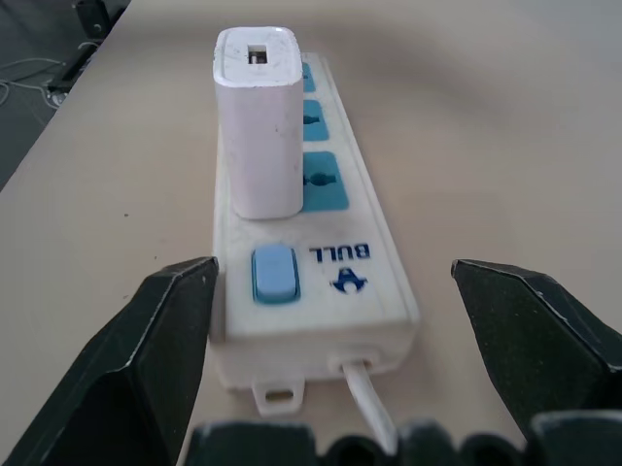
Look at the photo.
Operator: Pick the nearer of the small white block located at (259, 121) and pixel (566, 320). Answer in a sentence.
Robot: The closer one is pixel (566, 320).
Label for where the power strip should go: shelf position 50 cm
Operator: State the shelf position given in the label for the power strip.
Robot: 50 cm
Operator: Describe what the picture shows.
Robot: A white power strip with blue sockets and a white charger plugged into it sits on a pale surface between two dark gripper fingers.
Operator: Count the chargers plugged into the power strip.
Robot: There is one charger plugged into the power strip.
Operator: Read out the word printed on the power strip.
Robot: BULL
